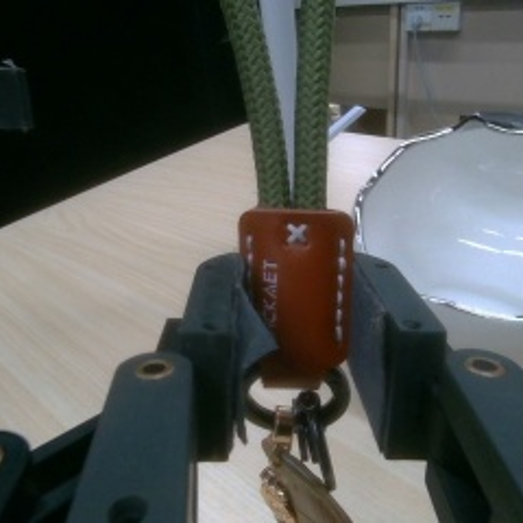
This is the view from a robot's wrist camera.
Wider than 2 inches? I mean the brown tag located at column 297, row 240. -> No.
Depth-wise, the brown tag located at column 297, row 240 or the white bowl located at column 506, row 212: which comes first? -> The brown tag sits closer.
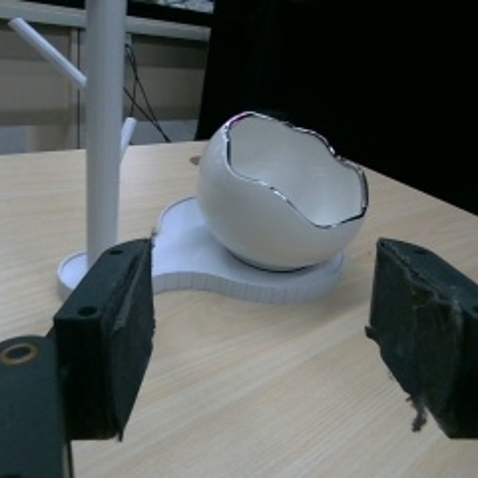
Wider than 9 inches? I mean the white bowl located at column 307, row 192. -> No.
